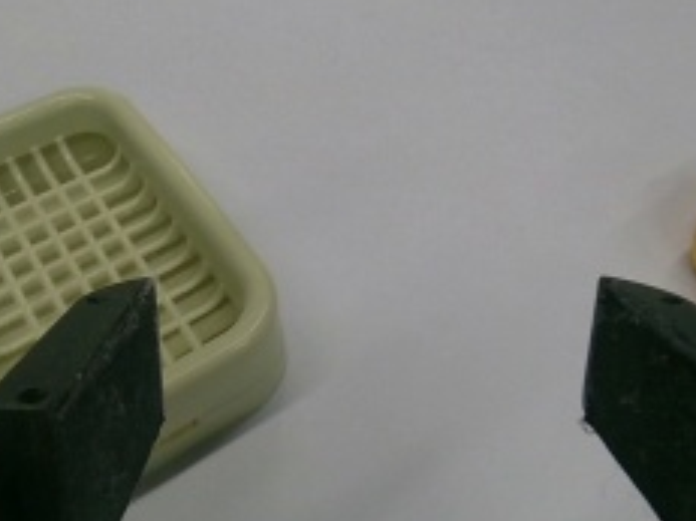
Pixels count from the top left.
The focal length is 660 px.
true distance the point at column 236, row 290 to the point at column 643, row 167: 16.8 centimetres
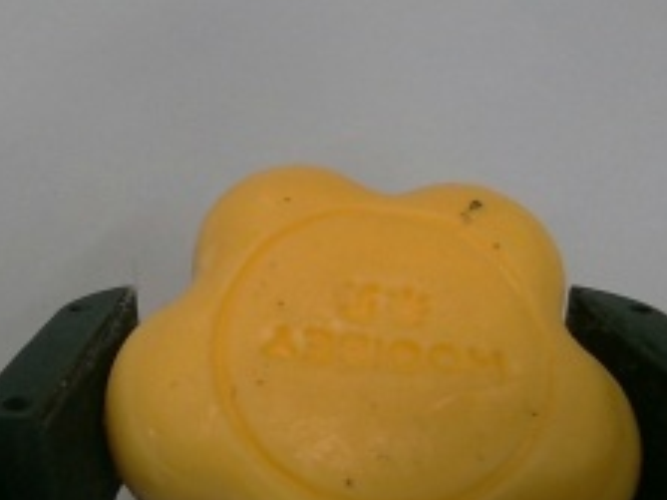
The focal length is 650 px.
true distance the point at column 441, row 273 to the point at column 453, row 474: 2.2 centimetres
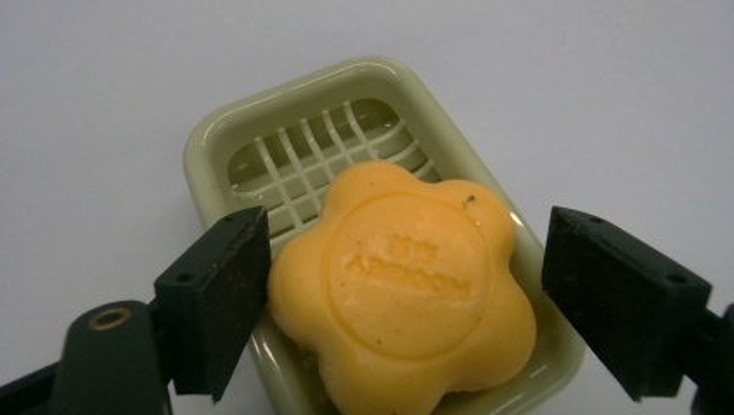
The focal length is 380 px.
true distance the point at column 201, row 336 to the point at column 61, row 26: 20.1 centimetres
